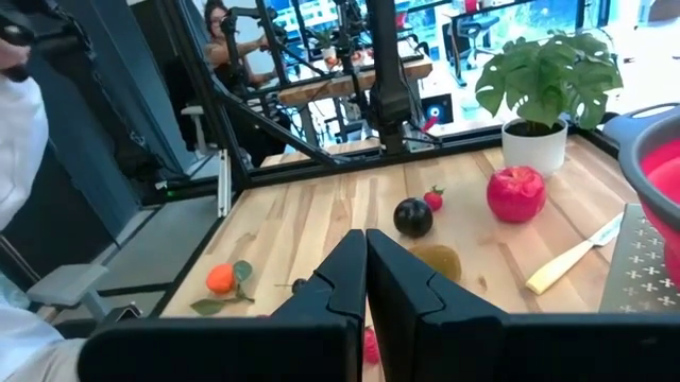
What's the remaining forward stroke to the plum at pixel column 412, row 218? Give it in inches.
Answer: 14.2 in
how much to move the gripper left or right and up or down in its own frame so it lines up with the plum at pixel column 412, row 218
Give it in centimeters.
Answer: 9.7 cm right, 16.2 cm down
